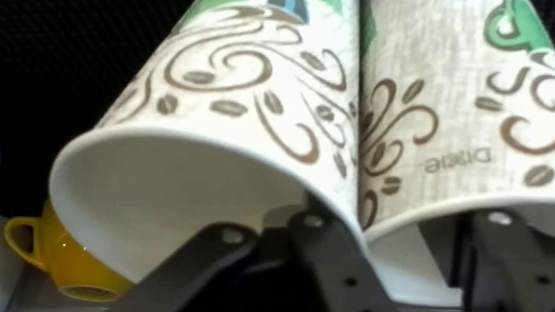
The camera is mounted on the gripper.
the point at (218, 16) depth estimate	157 millimeters
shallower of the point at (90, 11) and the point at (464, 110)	the point at (464, 110)
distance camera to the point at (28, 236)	422 millimeters
